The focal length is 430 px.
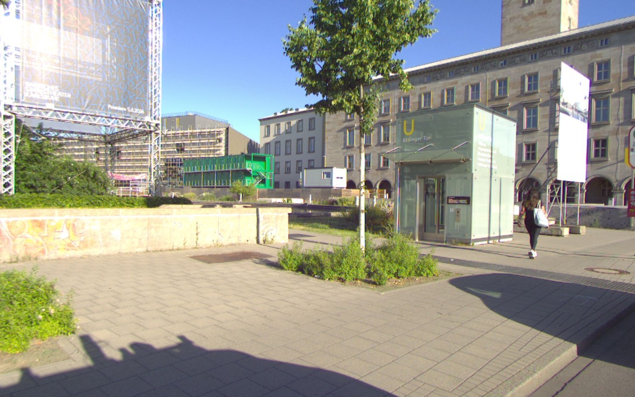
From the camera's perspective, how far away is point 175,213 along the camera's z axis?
382 inches

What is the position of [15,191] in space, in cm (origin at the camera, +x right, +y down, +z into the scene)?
(-1039, -24, 1414)

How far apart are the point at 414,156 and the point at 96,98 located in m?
11.0

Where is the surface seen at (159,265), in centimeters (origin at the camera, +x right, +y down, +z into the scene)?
(-284, 116, 758)

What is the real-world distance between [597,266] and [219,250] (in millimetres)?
8172

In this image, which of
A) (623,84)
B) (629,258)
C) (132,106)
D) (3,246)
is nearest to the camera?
(3,246)

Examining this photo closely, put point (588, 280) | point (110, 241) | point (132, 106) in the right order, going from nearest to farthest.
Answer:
point (588, 280) → point (110, 241) → point (132, 106)

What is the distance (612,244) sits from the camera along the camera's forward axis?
602 inches

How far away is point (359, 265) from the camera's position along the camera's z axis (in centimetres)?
735

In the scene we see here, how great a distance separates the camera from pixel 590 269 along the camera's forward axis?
923 cm

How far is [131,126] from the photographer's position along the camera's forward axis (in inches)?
610

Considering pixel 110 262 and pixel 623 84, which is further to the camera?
pixel 623 84

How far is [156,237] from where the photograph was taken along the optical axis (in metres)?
9.34

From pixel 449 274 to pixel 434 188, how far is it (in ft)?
25.0

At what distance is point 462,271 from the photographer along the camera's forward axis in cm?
873

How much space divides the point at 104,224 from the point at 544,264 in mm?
9350

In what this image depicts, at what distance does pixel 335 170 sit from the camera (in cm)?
6317

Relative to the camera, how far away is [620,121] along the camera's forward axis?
4926 centimetres

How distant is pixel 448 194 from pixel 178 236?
8661mm

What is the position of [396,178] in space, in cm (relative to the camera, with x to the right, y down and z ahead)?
(274, -66, 1542)

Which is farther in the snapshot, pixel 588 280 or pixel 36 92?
pixel 36 92

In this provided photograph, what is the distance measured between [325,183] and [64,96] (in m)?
51.2

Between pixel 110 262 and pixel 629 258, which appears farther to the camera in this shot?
pixel 629 258
